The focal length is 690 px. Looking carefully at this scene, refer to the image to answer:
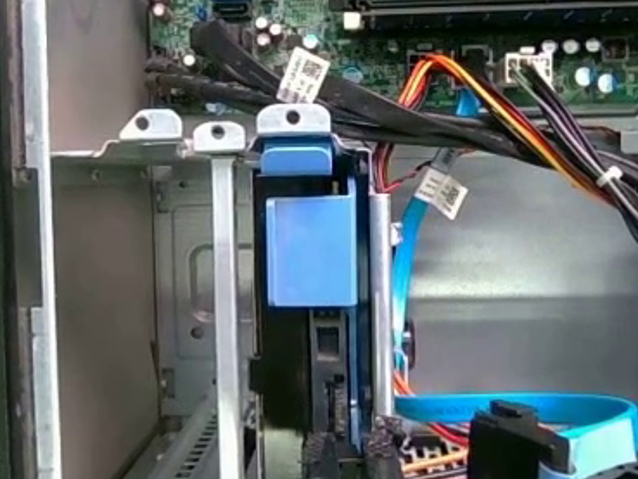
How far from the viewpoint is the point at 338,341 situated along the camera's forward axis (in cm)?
16.9

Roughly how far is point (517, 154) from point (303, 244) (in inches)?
4.62

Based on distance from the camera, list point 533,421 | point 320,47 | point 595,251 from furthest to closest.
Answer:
point 595,251
point 320,47
point 533,421

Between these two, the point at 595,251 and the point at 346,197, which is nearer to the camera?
the point at 346,197

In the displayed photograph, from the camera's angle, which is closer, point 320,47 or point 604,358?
point 320,47

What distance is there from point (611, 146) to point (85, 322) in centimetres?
22.9

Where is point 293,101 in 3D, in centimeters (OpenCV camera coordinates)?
(-0.9, -4.7, 23.2)

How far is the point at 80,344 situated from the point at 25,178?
8.9cm

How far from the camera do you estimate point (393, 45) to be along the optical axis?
282 millimetres

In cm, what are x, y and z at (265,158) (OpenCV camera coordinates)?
(-1.2, -1.9, 15.8)

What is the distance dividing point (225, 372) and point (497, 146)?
13.1cm

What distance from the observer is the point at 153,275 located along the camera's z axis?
1.039 feet

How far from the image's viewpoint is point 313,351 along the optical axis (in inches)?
6.66

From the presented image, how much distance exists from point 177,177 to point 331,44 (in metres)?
0.094

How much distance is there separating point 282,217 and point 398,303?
102mm

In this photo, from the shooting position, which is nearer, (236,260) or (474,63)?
(236,260)

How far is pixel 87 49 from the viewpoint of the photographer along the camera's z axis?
233 mm

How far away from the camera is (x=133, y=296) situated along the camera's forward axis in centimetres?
28.6

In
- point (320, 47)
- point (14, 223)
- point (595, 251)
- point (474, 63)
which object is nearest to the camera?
point (14, 223)

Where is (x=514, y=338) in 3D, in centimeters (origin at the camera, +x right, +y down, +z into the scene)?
(9.0, 4.5, 31.8)

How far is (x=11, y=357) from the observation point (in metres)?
0.153

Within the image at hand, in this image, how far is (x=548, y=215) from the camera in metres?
0.313

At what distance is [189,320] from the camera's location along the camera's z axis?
323mm
